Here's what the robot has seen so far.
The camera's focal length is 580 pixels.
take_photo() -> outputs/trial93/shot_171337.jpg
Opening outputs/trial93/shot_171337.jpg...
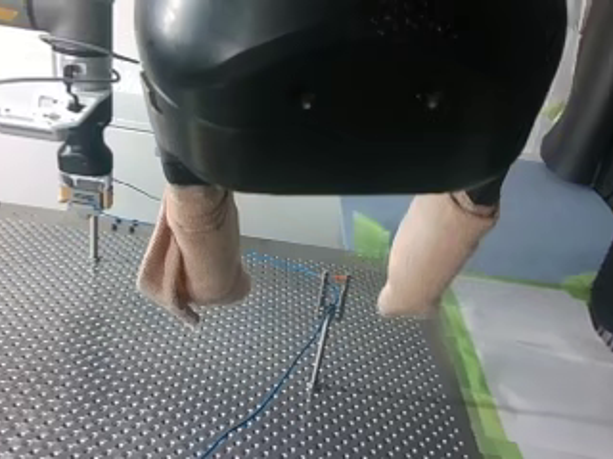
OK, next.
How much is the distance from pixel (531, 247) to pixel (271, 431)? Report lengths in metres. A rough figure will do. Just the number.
0.8
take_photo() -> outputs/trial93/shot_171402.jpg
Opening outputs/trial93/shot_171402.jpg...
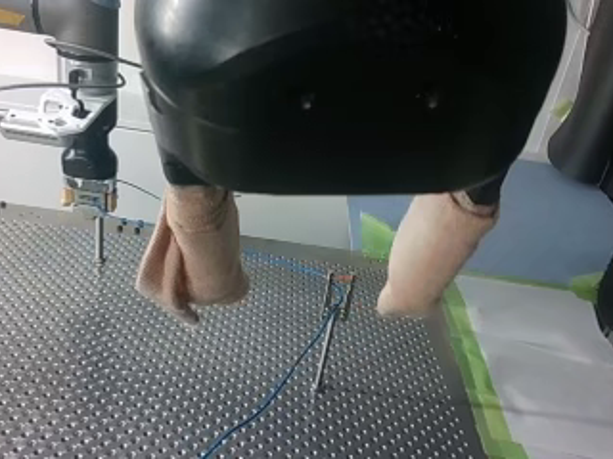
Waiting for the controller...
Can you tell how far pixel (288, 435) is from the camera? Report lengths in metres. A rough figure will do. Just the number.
0.7
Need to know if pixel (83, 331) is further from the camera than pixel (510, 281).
No.
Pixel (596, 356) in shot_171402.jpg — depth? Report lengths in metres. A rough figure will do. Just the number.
0.9
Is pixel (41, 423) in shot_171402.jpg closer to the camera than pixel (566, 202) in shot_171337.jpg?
Yes.
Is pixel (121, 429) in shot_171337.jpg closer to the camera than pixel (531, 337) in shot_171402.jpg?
Yes.
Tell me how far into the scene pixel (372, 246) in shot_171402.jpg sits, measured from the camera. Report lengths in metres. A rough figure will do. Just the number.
1.1
